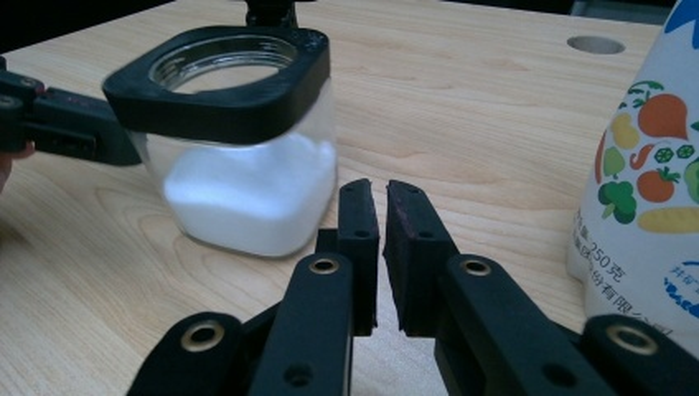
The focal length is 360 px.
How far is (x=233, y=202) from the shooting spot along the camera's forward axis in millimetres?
152

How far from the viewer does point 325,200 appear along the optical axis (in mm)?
183

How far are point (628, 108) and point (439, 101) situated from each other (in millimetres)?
163

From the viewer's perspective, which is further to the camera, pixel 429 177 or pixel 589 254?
pixel 429 177

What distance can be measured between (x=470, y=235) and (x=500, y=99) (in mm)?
146

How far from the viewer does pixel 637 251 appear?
0.116m

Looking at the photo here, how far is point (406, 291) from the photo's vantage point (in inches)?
3.01

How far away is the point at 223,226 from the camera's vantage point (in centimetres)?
16.1

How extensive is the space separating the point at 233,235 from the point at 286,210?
1.15 inches

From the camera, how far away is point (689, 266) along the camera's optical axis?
10.2cm

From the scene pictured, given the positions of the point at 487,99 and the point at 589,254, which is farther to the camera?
the point at 487,99

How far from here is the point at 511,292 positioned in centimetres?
6.2

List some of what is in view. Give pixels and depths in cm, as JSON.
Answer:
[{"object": "pouch", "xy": [643, 180], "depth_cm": 11.3}, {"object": "jar", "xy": [248, 198], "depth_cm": 15.0}]

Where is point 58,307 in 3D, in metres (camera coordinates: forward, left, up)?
(0.154, 0.126, -0.048)

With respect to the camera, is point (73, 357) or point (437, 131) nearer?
point (73, 357)

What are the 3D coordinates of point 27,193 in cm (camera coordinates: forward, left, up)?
(21.3, 19.3, 0.2)

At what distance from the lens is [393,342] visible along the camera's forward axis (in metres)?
0.137
